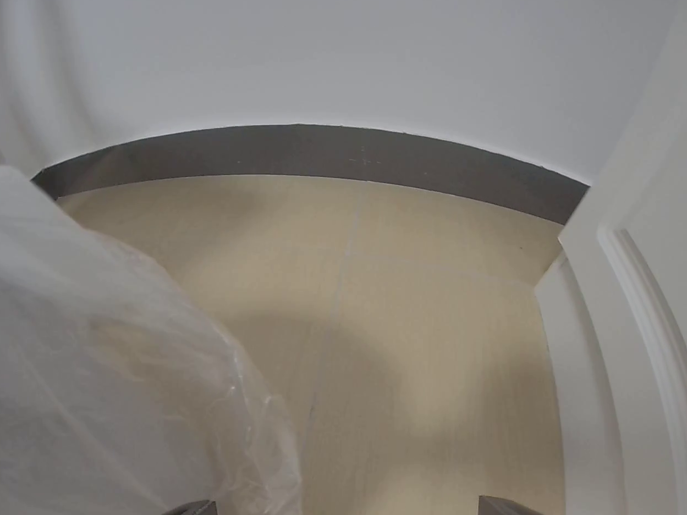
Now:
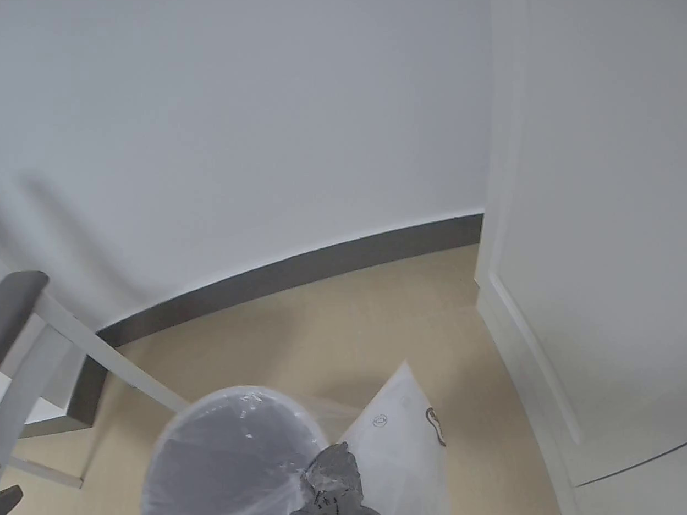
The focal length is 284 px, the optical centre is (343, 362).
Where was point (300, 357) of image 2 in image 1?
[244, 256]
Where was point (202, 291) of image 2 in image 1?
[169, 141]
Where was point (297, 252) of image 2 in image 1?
[309, 122]
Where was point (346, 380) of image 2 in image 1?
[295, 312]
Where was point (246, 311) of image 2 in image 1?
[212, 185]
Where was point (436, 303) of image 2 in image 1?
[479, 260]
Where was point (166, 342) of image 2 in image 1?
[107, 199]
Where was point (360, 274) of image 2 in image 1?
[384, 188]
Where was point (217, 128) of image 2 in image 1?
out of view
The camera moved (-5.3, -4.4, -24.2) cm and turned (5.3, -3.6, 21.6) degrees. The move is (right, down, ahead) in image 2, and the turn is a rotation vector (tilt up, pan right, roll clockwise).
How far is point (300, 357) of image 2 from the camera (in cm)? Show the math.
In image 1: (244, 256)
Lens distortion: too large to triangulate
Estimated depth ≈ 61.7 cm
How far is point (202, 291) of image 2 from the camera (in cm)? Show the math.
In image 1: (169, 141)
Lens distortion: too large to triangulate
Estimated depth ≈ 69.3 cm
